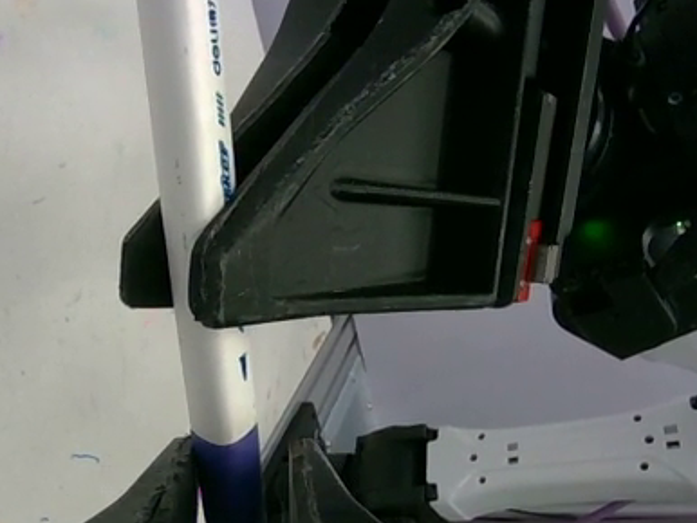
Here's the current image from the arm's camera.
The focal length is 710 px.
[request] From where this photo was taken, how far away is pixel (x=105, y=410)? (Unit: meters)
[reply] That's 0.401 meters.
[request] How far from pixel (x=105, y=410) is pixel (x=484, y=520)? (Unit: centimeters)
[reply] They're about 32.5 centimeters apart.
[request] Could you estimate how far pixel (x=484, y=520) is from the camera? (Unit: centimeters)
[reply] 56.2 centimeters or so.
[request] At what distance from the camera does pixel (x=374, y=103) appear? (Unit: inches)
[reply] It's roughly 5.1 inches from the lens.
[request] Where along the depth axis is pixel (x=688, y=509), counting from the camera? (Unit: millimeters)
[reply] Roughly 510 millimeters from the viewpoint.
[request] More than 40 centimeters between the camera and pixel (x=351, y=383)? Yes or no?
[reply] yes
